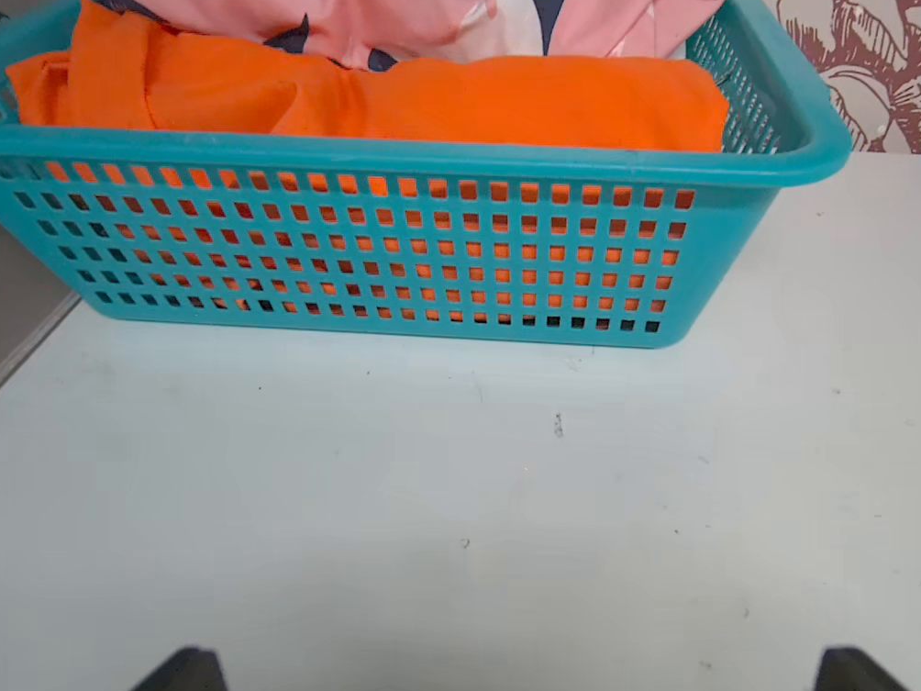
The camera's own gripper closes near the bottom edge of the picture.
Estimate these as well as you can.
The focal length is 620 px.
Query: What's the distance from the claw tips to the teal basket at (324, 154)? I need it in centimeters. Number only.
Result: 15.9
